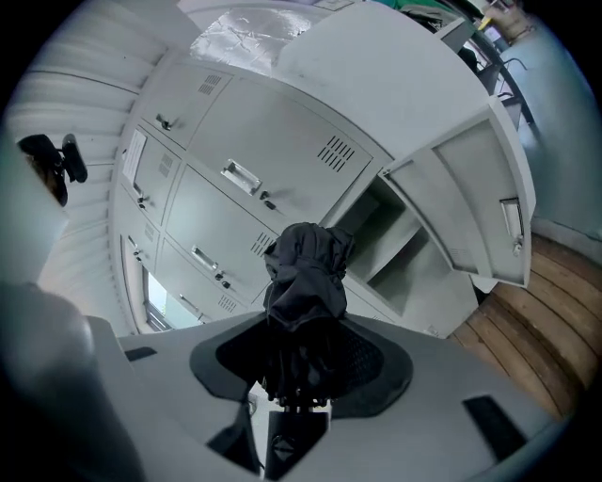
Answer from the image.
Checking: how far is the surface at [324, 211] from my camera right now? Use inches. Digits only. 13
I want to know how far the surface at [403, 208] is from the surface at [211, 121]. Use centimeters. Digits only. 69
